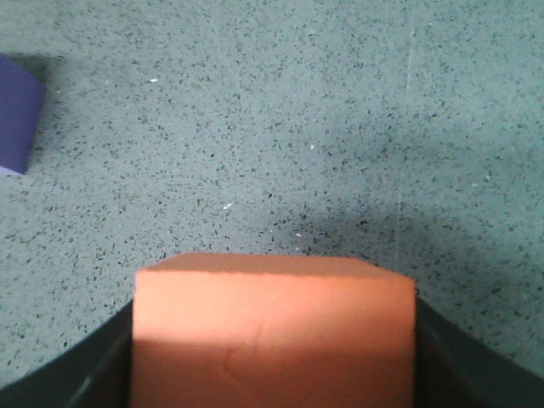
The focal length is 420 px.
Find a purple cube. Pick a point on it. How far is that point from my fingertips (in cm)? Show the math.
Where the fingertips would meet: pixel (279, 309), depth ≈ 11.7 cm
Purple cube: pixel (21, 91), depth ≈ 25.0 cm
Ahead = object depth - fingertip depth = 25.0 - 11.7 = 13.3 cm
Right of the fingertips ≈ -15.0 cm
Down from the fingertips ≈ -9.3 cm
Distance = √(ahead² + right² + down²) = √(13.3² + (-15.0)² + (-9.3)²) = 22.1 cm
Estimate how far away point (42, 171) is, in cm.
25.8
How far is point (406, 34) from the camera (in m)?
0.25
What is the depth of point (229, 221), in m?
0.24
